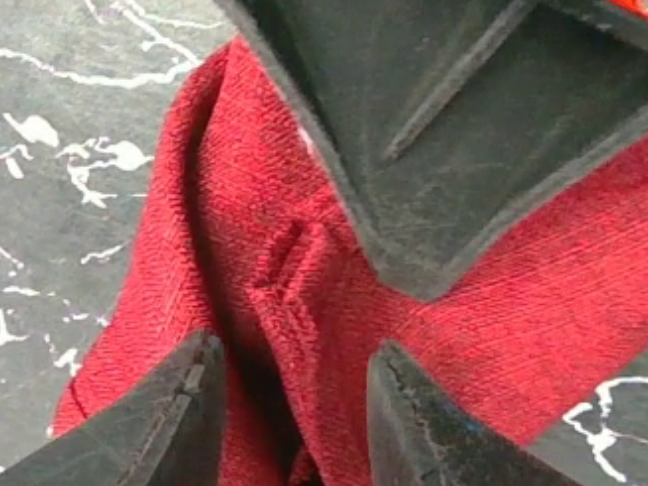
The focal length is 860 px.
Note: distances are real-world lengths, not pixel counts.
The vector from pixel [563, 364] to pixel [46, 149] has a length of 12.1 cm.
The 3D distance between pixel [643, 252] and pixel [498, 213] comes to 3.2 cm.
Looking at pixel [498, 213] and pixel [526, 4], the one further back is pixel [498, 213].
The depth of pixel [46, 149] is 19.3 cm.
The actual distance between pixel [599, 306] and pixel [343, 120] is close to 6.0 cm.
